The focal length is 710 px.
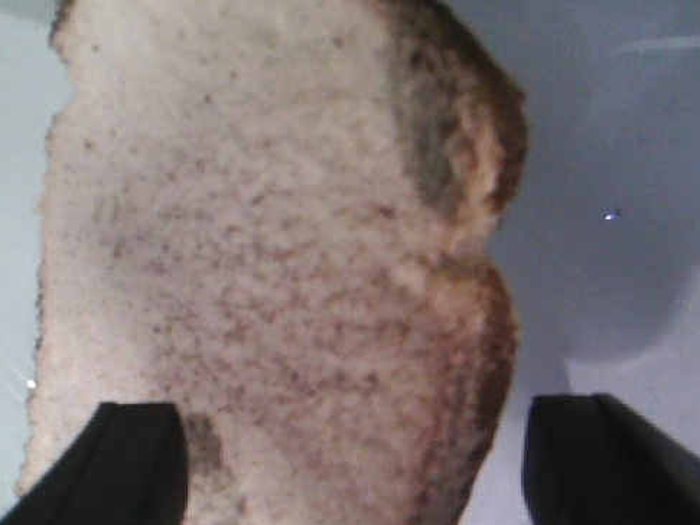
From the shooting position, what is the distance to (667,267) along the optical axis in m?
0.12

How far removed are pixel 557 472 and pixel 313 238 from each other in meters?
0.05

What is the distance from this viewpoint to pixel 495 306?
0.10 meters

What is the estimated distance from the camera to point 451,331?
9.7 centimetres

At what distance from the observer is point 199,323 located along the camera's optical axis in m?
0.13

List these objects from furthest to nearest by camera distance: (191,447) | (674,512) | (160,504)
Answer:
(191,447), (160,504), (674,512)

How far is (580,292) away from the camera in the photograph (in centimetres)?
12.8

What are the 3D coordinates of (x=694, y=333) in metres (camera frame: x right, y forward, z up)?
(0.058, 0.122, -0.012)

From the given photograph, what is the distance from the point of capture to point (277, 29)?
0.10 meters

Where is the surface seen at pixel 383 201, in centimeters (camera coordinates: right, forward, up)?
(0.5, 9.9, 0.9)

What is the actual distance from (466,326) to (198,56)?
0.06m

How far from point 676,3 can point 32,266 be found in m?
0.16

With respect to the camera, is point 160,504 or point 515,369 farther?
point 515,369

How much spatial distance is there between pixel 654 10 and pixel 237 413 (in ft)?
0.31

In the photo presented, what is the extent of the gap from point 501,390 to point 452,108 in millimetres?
40

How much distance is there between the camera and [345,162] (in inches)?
3.99

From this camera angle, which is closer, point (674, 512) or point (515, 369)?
point (674, 512)

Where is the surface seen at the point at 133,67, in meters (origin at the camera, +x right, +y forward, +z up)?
(-0.039, 0.126, 0.035)

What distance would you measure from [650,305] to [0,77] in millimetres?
155

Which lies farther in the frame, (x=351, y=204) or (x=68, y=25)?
(x=68, y=25)

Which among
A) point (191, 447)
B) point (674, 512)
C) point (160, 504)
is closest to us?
point (674, 512)

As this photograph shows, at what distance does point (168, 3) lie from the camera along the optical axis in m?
0.12

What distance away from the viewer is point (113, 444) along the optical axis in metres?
0.11
